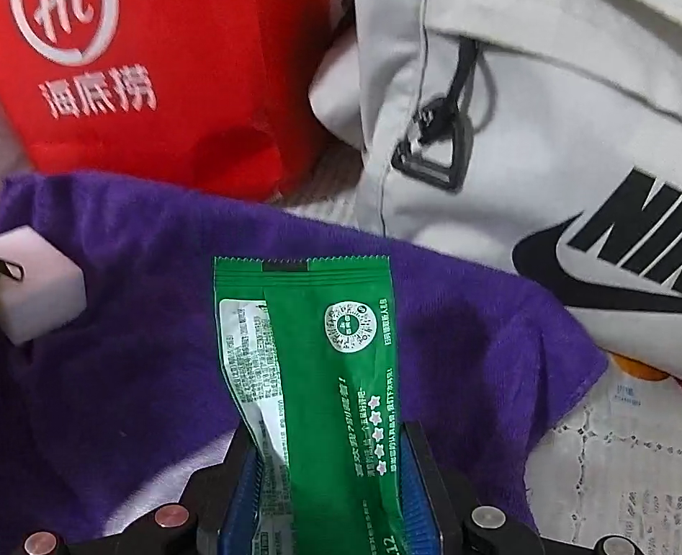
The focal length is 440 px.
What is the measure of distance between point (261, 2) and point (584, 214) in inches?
6.71

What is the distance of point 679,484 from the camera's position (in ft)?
0.50

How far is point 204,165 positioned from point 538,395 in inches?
8.46

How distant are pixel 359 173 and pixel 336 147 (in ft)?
0.09

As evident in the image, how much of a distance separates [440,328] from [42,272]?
0.20 meters

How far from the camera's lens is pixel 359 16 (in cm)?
17.7

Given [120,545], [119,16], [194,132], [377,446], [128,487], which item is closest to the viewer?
[120,545]

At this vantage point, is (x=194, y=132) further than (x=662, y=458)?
Yes

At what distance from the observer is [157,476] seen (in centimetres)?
16.1

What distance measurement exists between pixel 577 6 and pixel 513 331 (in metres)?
0.14

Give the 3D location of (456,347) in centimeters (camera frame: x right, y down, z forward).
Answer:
(5.1, 3.0, 18.8)

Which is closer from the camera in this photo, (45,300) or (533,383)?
(533,383)

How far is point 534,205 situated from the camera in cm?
16.4

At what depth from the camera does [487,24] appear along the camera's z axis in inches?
5.76

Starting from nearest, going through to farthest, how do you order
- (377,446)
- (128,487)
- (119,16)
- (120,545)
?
(120,545) → (377,446) → (128,487) → (119,16)

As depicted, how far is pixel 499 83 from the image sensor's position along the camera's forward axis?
0.15 meters

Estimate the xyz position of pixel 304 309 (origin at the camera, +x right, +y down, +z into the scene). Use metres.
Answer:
(-0.010, 0.009, 0.121)

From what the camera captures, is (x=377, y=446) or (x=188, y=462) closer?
(x=377, y=446)

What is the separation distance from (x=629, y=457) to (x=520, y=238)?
11.7 cm

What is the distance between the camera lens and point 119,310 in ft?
0.72

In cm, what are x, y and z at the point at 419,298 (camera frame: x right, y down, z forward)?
(3.6, 0.9, 20.0)

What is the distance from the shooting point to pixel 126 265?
0.770 feet

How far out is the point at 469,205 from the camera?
18.1 centimetres
